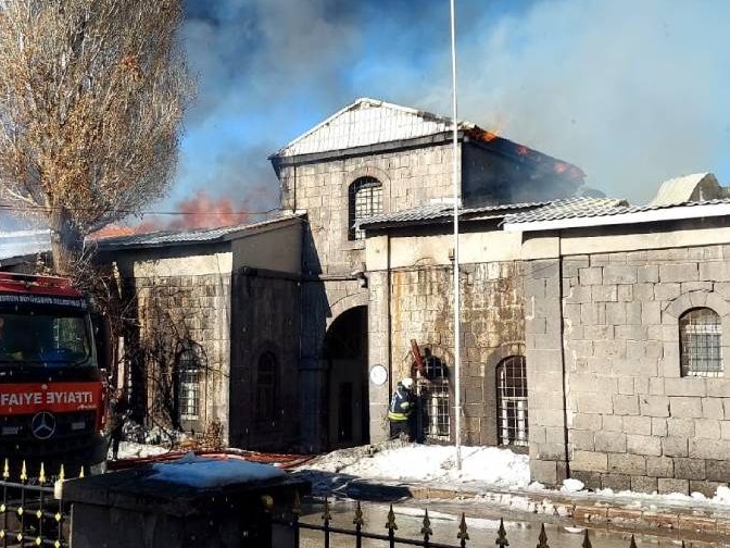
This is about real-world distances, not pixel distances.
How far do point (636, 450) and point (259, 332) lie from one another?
10.5m

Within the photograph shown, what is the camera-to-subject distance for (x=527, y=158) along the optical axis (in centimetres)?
2456

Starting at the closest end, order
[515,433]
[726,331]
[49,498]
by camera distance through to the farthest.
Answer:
[49,498] → [726,331] → [515,433]

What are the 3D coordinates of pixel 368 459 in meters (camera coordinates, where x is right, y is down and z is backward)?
(0.08, 3.78, -16.18)

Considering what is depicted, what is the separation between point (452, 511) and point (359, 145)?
13.0 metres

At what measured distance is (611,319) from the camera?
44.6 feet

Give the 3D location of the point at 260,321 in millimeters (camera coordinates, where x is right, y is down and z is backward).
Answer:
(-2759, 1243, -20773)

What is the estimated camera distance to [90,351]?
33.4ft

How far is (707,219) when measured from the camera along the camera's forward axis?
12.9m

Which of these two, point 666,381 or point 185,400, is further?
point 185,400

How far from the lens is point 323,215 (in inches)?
905

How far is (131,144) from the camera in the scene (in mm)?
21094

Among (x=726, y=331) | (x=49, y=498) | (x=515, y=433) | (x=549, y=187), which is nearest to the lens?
(x=49, y=498)

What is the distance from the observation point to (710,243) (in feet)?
42.3

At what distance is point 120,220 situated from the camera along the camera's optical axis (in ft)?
70.4

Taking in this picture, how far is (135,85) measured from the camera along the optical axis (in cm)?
2120

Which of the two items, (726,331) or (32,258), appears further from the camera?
(32,258)

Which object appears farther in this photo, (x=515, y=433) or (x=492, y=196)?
(x=492, y=196)

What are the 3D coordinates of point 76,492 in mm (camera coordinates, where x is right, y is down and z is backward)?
(-1570, 1185, -4269)

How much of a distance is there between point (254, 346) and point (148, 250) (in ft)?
12.7

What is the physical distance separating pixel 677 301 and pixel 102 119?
47.2 ft

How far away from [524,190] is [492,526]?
49.0 ft

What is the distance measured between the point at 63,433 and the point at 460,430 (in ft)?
31.0
